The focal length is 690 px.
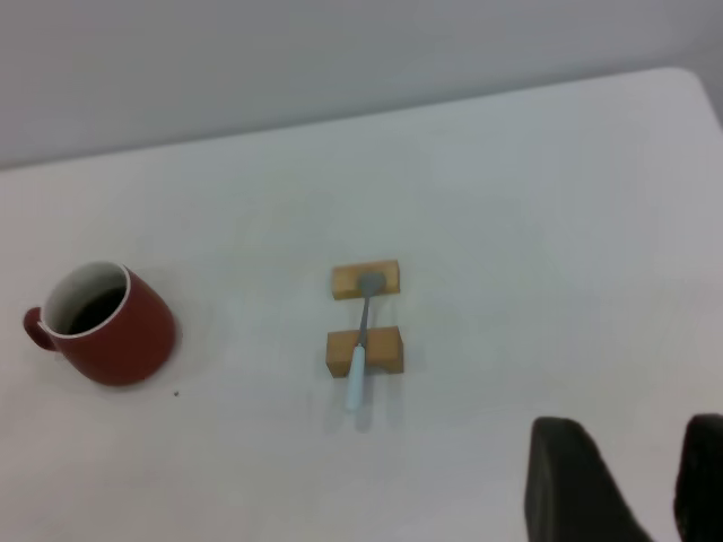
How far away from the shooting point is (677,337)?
562 millimetres

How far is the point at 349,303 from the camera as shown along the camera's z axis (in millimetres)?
636

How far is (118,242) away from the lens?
0.734m

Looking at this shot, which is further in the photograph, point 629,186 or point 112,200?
point 112,200

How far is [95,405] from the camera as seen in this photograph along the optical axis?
0.617 metres

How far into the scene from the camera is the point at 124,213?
0.759 metres

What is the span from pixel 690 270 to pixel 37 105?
710 mm

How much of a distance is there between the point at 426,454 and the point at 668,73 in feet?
1.634

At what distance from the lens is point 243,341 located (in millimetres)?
630

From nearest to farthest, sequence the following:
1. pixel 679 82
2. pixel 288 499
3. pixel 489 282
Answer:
pixel 288 499 < pixel 489 282 < pixel 679 82

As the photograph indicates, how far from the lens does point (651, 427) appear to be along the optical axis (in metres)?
0.522

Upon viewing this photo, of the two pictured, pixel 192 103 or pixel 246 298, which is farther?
pixel 192 103

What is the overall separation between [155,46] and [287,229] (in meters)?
0.243

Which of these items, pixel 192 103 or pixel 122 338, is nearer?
pixel 122 338

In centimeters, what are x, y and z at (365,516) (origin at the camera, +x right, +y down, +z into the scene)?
(0.7, 18.0, 51.8)

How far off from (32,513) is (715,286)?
0.597 m

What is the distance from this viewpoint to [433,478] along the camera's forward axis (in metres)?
0.527

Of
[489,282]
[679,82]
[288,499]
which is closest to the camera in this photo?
[288,499]

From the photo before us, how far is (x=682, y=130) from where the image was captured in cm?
69.3

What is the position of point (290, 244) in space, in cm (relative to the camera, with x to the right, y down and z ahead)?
(-6.5, -3.3, 69.1)

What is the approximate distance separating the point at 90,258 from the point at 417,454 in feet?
1.341

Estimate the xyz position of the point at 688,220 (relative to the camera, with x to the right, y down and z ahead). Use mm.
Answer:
(301, -51, 627)

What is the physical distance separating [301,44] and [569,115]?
11.60 inches
